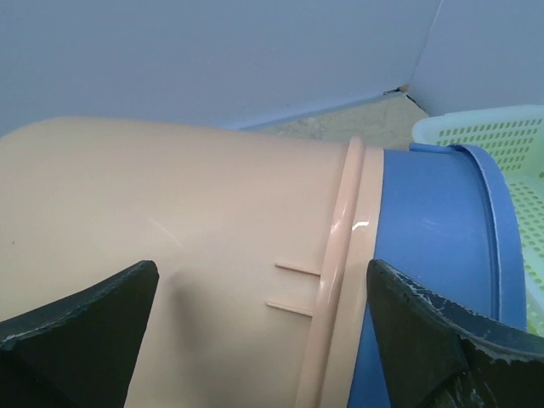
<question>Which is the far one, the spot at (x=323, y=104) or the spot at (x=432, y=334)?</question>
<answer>the spot at (x=323, y=104)</answer>
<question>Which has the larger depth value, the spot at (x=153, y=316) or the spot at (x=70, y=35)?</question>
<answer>the spot at (x=70, y=35)</answer>
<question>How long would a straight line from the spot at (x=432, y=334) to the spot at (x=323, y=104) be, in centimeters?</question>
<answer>about 58.7 cm</answer>
